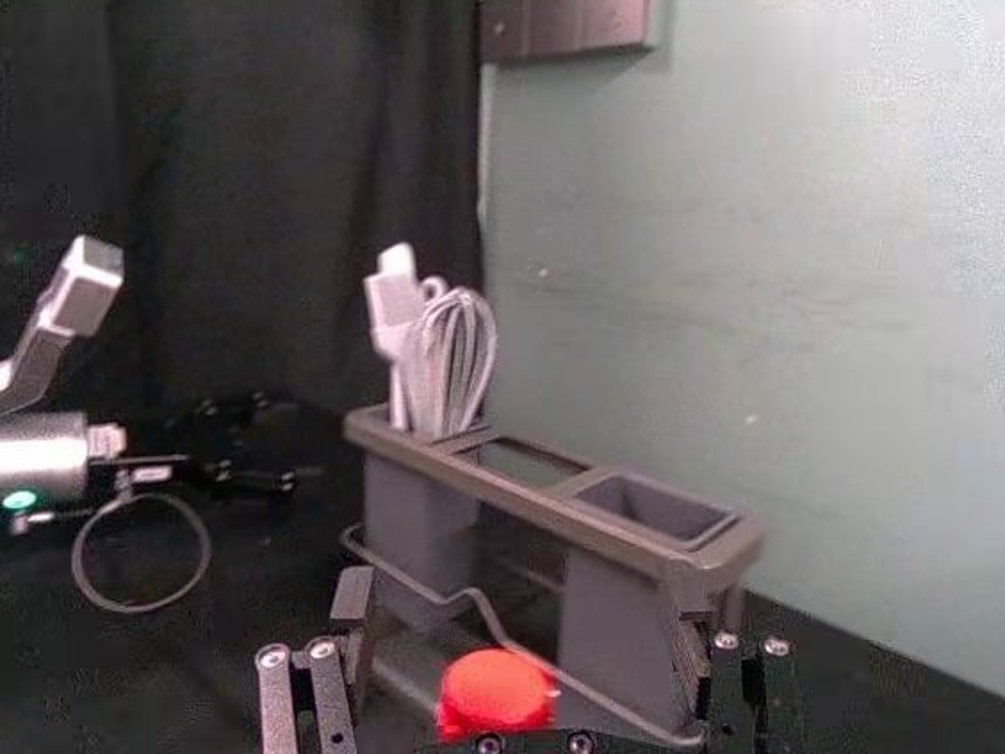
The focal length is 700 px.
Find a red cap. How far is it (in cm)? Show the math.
Position in the image: (496, 690)
Endpoints: (441, 699), (550, 684)
Size in pixels = √((550 − 441)² + (699 − 684)²) = 110 px
Physical size ≈ 2.8 cm
Distance from the camera = focal length × physical size / size in pixels = 700 × 2.8 / 110 = 17.8 cm
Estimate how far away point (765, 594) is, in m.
0.848
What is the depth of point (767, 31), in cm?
75.8
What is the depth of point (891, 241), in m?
0.706
